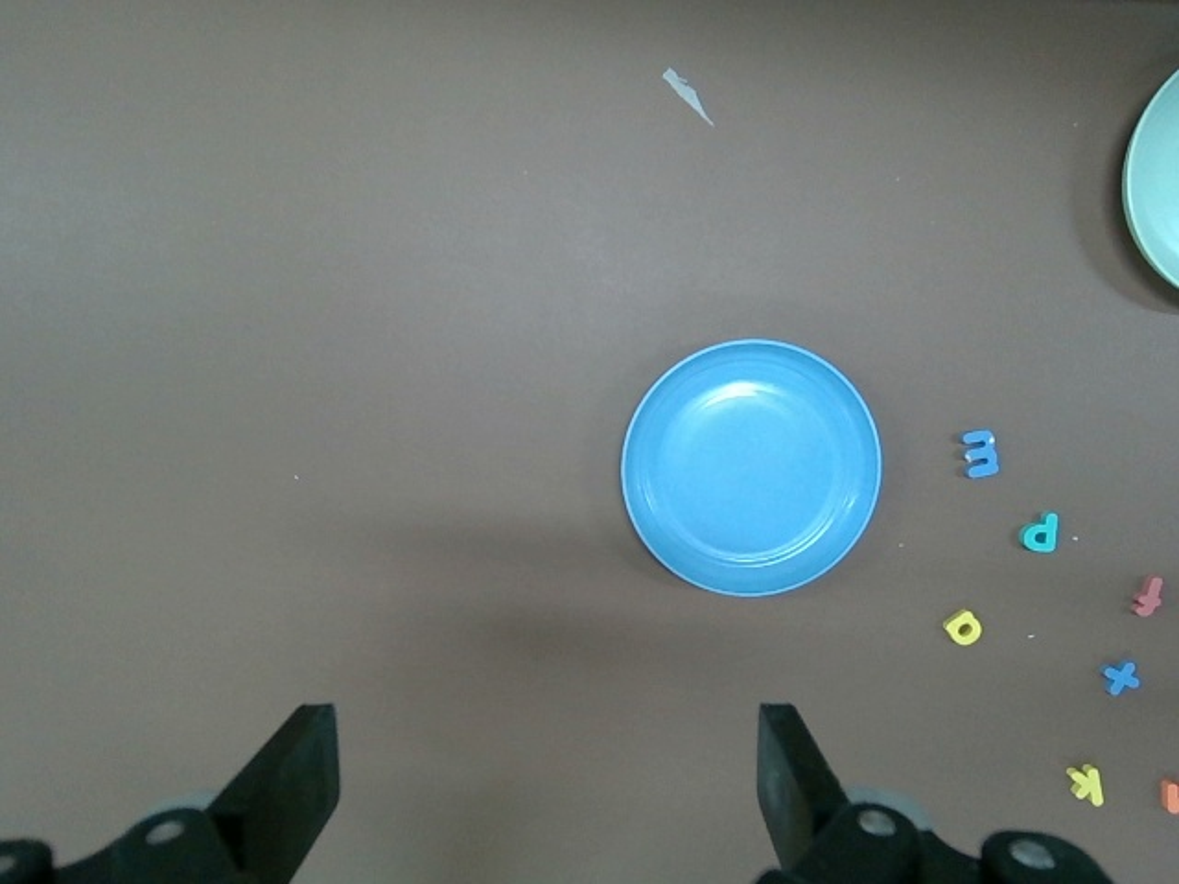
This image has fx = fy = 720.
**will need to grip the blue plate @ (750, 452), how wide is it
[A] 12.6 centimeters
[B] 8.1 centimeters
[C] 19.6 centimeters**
[C] 19.6 centimeters

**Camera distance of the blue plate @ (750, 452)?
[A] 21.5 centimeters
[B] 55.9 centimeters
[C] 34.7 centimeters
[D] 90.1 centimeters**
[B] 55.9 centimeters

